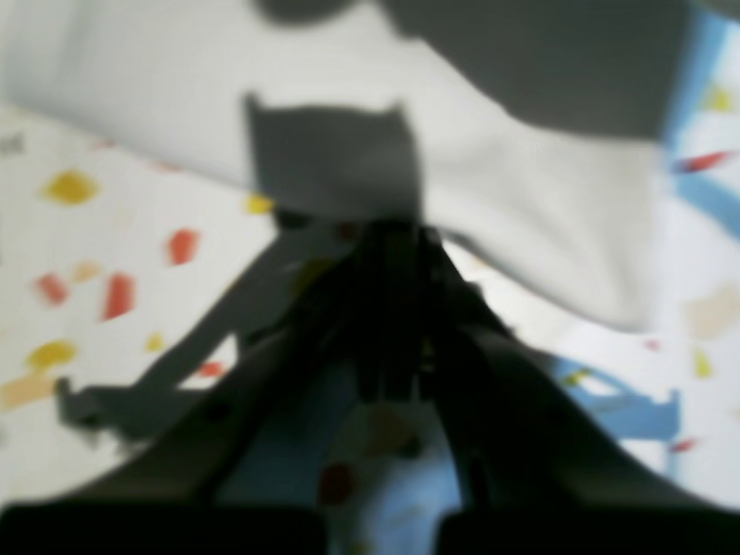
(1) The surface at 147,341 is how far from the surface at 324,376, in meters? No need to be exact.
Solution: 0.07
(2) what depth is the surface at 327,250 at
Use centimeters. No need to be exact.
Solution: 11
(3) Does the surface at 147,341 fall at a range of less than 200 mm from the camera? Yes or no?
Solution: Yes
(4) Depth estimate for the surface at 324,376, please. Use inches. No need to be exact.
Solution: 3
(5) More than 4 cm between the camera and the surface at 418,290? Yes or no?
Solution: Yes
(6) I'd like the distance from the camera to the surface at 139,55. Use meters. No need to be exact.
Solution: 0.11
